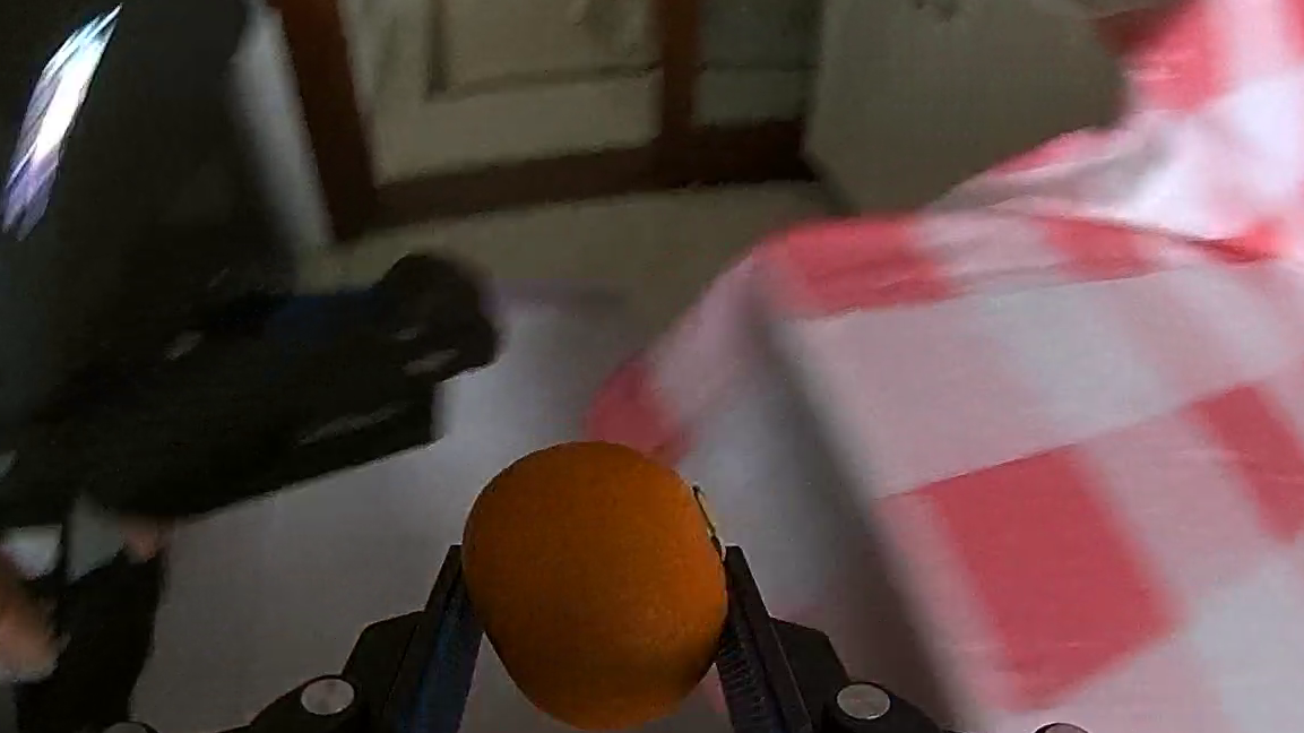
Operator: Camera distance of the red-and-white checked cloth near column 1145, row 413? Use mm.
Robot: 156 mm
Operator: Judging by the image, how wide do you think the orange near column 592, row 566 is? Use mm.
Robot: 38 mm
